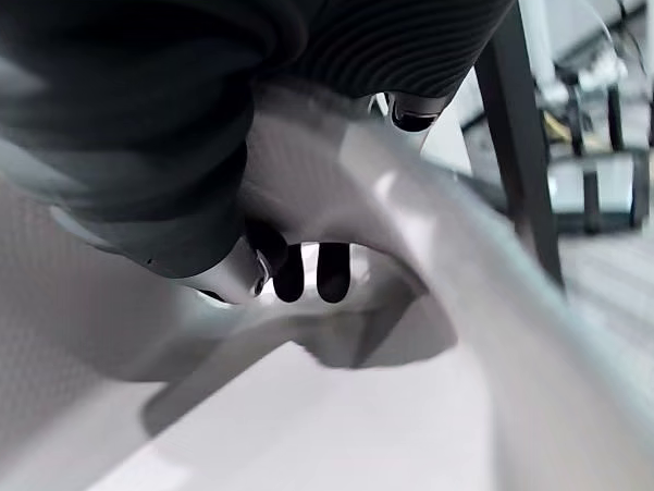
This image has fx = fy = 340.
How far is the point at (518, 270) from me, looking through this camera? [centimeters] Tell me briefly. The depth of the point at (518, 270) is 7.3cm.
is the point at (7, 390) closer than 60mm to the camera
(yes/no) no
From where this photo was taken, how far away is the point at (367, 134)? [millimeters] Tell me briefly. From where the picture was taken, the point at (367, 134) is about 84mm away.
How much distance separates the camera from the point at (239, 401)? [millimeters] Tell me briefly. The point at (239, 401) appears at a camera distance of 116mm.
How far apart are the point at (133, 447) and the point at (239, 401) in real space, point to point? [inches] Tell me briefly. The real-world distance between the point at (133, 447) and the point at (239, 401) is approximately 1.5in.
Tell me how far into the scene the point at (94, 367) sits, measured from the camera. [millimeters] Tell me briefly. The point at (94, 367) has a depth from the camera of 126mm.
